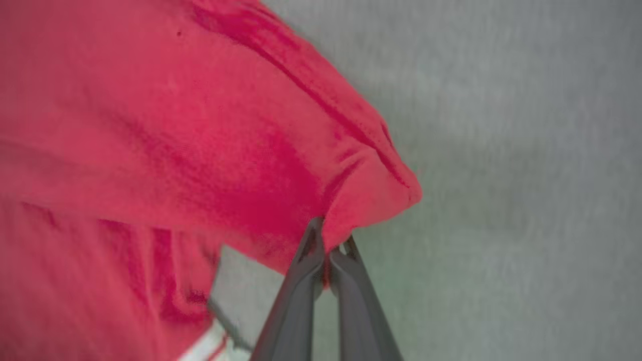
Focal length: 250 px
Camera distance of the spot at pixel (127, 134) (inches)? 5.8 in
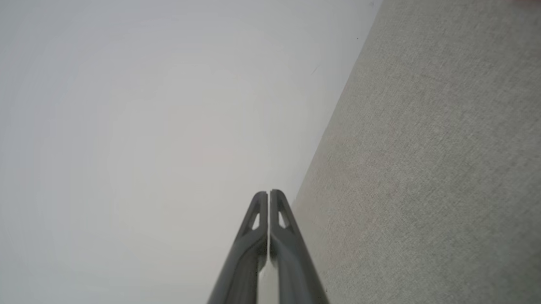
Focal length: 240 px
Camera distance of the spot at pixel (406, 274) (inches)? 7.2 in
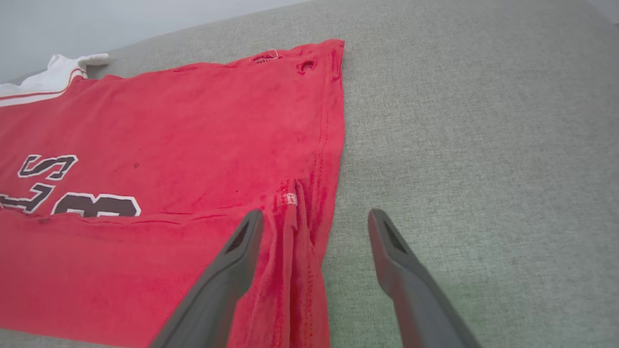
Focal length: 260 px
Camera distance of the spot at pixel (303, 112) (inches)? 8.1 in
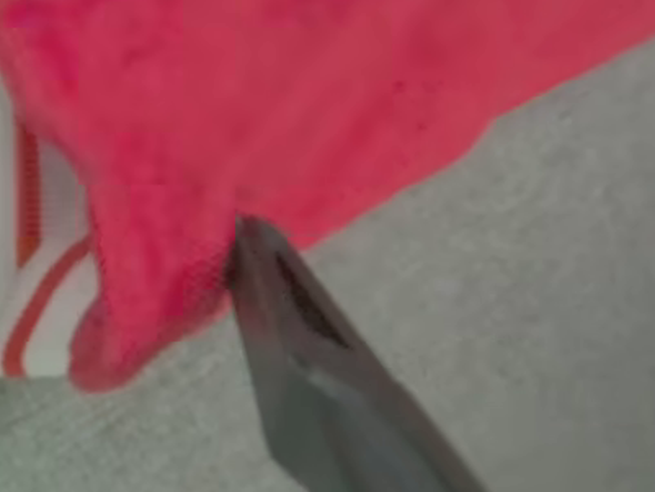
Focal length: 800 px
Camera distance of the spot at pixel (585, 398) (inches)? 7.8 in
